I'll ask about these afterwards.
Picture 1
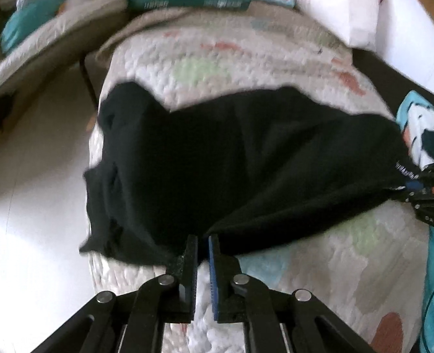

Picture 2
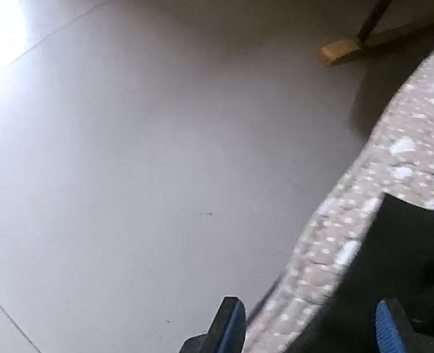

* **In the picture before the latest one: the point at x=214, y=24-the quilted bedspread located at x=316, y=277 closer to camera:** The quilted bedspread located at x=316, y=277
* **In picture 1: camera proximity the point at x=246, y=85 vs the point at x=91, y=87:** The point at x=246, y=85
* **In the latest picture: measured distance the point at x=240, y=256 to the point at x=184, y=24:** 42 centimeters
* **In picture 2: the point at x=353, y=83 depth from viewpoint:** 64 centimeters
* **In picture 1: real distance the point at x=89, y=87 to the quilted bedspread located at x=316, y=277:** 73 centimeters
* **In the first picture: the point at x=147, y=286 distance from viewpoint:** 7 centimeters
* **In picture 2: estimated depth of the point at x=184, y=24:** 61 centimeters
